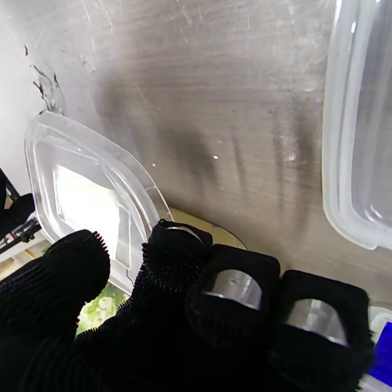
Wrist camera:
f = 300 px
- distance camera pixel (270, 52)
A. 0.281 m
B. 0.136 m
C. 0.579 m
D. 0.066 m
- B. 0.136 m
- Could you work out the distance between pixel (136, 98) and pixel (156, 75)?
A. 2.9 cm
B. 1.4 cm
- A. 2.9 cm
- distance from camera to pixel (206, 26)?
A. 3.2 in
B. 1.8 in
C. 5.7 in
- C. 5.7 in
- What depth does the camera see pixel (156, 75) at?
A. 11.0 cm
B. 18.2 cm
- B. 18.2 cm
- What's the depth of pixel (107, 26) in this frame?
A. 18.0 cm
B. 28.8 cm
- A. 18.0 cm
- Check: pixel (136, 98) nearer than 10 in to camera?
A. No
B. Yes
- B. Yes
